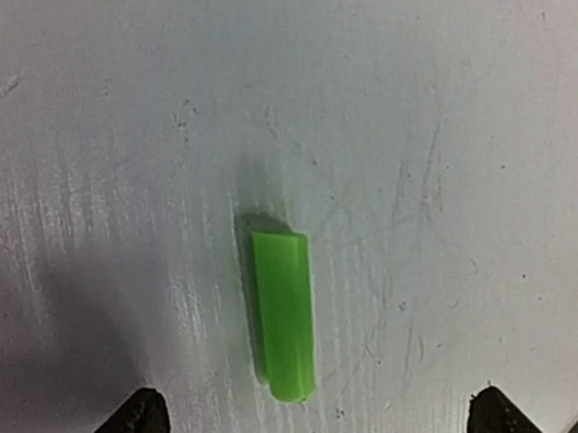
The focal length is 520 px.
<question>Tell me the width of the cap near (284, 313) in the real world. Report lengths in centimetres. Round it. Don't use digits.</question>
<answer>One centimetre.</answer>
<question>Depth of the cap near (284, 313) from the viewer in centimetres? Round it. Don't use digits.</question>
<answer>Eleven centimetres.</answer>
